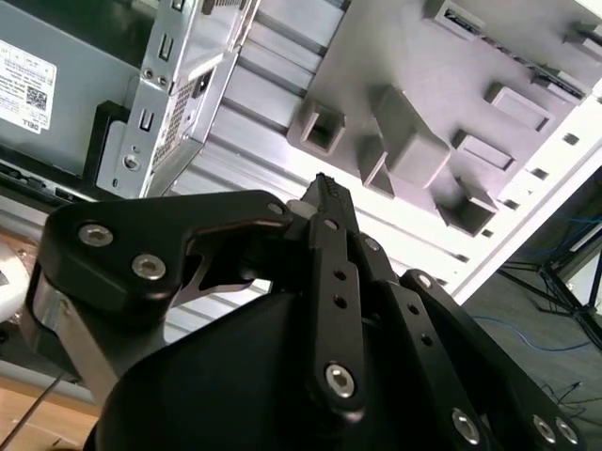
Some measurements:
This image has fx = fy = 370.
<question>Which lies at the greater depth: the point at <553, 261> or the point at <525, 316>?</question>
<answer>point at <525, 316></answer>
<question>What's the distance to the point at <433, 299> from the camera position? Answer in meters. Just the number.</question>
<answer>0.114</answer>
<question>Between the point at <92, 157> and the point at <145, 203>, which is nearer the lens?</question>
<answer>point at <145, 203></answer>
<question>Can you tell me which is farther away, the point at <471, 113> or the point at <214, 48>?</question>
<answer>point at <471, 113></answer>
<question>How far from the point at <92, 157> is the point at <525, 316>? Answer in meters. Just the number.</question>
<answer>1.774</answer>
<question>distance from the point at <433, 299> to the point at <145, 203>? Answer in meters. Just the number.</question>
<answer>0.087</answer>
